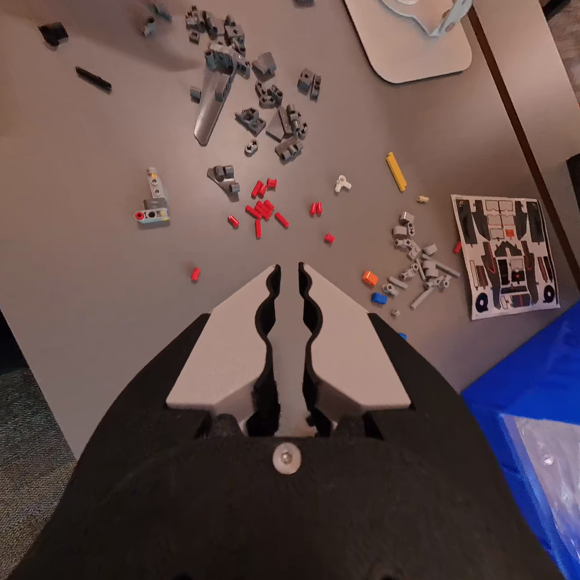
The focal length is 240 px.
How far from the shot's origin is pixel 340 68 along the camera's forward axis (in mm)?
262

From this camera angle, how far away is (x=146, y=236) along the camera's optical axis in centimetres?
19.2

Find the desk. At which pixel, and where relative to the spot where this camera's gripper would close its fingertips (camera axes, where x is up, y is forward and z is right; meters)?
[94,251], offset (0.014, 0.029, -0.146)

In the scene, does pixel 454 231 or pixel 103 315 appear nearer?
pixel 103 315

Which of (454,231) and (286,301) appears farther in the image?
(454,231)

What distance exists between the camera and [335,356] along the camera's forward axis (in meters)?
0.076

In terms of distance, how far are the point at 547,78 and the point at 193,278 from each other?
1.929ft

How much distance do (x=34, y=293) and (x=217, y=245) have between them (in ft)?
0.418

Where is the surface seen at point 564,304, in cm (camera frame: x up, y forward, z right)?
(-1.9, 33.2, 37.4)

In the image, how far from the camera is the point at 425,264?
26.2cm

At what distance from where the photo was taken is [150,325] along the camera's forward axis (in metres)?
0.187

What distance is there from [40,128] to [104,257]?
4.09 inches

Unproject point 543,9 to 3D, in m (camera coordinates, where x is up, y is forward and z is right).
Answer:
(1.417, 1.230, 1.283)

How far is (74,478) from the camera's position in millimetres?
50

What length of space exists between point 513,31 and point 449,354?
18.96 inches

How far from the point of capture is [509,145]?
33.0 cm

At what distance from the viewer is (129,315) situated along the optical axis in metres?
0.184

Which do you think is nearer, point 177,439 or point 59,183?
point 177,439
